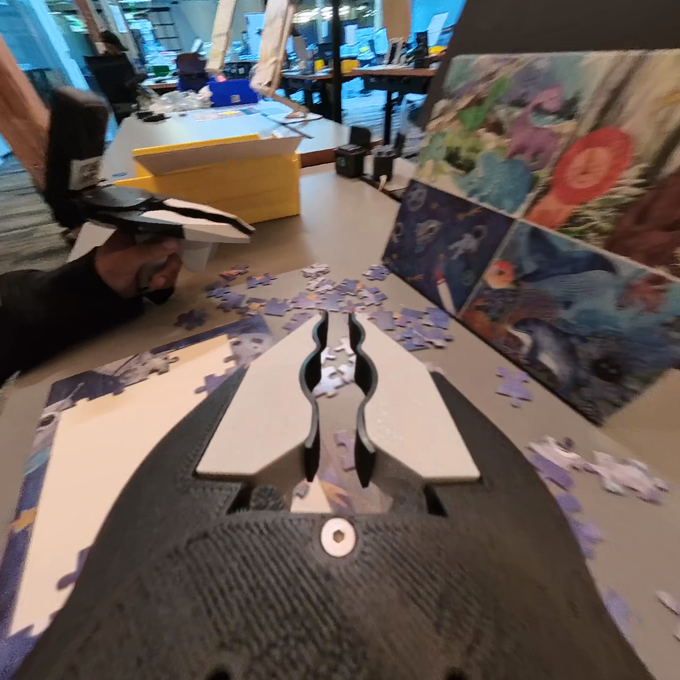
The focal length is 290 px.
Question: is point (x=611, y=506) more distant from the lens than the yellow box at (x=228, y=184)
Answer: no

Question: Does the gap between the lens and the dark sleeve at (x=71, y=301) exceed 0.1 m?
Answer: yes

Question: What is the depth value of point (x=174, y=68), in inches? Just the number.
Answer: 154.6

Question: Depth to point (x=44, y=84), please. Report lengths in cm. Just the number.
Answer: 391.9

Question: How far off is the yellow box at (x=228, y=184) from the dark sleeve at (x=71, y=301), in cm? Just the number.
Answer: 28.4

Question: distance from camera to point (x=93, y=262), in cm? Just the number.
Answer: 30.3

